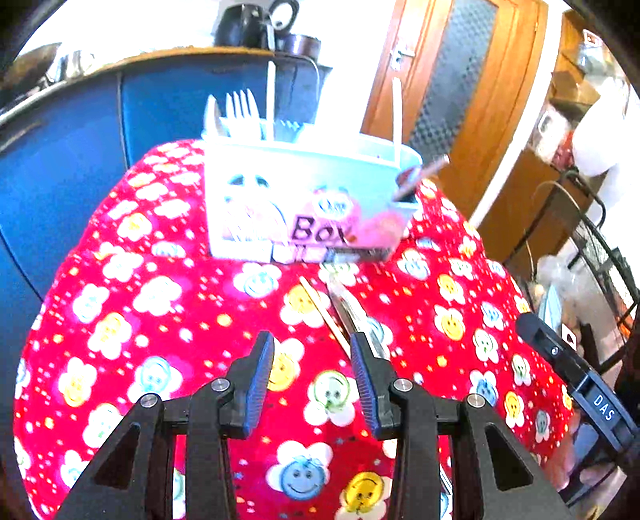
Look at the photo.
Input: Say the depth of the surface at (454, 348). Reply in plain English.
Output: Looks like 0.186m.
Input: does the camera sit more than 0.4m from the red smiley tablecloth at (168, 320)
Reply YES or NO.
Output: NO
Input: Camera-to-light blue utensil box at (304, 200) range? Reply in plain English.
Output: I'd estimate 0.179m.
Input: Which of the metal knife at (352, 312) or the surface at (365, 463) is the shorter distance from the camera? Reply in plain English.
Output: The closer one is the surface at (365, 463).
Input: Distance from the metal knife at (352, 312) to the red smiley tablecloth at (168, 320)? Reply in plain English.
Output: Best guess: 0.142m.
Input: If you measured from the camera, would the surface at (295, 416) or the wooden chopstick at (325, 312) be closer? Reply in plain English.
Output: It's the surface at (295, 416).
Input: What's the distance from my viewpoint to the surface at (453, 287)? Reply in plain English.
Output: The depth is 0.242m.
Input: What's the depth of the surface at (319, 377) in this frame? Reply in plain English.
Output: About 0.156m from the camera.
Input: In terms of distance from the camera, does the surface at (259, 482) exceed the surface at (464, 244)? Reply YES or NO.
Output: NO
